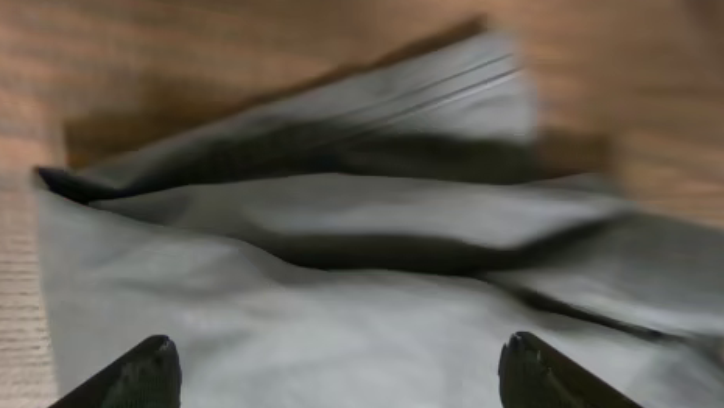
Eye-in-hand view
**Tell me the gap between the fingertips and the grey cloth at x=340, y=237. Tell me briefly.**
My estimate: 112 mm.

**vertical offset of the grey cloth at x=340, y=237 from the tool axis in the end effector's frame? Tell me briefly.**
It's 38 mm down.

